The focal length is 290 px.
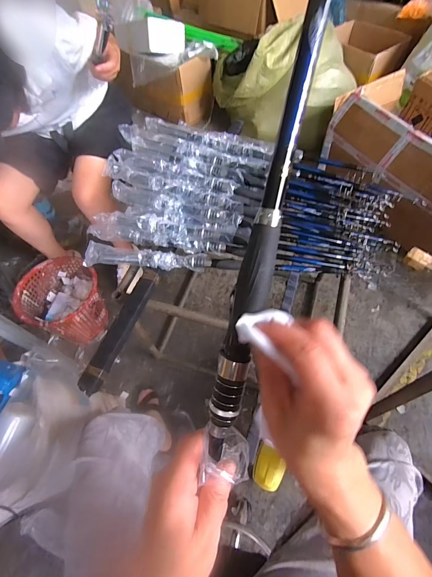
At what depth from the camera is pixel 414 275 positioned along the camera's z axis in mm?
1205

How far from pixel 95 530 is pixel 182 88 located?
6.170 feet

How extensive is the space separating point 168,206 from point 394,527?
0.702 meters

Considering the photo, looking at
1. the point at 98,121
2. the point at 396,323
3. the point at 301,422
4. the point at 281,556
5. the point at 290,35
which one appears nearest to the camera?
the point at 301,422

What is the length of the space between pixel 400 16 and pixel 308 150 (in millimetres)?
837

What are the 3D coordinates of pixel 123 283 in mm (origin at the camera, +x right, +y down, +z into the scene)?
(-230, -12, 729)

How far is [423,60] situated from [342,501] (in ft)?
6.044

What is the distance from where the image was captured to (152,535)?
21.8cm

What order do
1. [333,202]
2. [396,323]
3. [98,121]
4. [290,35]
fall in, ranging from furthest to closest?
[290,35] → [396,323] → [98,121] → [333,202]

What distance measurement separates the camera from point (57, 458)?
664 millimetres

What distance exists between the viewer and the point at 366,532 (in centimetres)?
20.8

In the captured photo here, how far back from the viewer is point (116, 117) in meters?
1.046

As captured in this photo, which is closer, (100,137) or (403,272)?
(100,137)

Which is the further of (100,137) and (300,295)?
(300,295)

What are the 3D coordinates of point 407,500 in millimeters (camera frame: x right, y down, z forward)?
(302, 334, 464)

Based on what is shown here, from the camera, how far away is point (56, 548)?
427 millimetres

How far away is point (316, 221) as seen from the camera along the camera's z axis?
0.730 meters

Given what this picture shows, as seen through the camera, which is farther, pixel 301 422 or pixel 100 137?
pixel 100 137

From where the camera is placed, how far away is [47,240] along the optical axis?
3.863 ft

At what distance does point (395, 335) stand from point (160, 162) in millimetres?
1031

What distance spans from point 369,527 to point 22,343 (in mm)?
893

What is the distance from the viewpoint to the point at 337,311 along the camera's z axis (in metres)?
0.663

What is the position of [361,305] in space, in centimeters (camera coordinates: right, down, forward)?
(58.1, 6.6, 117.0)
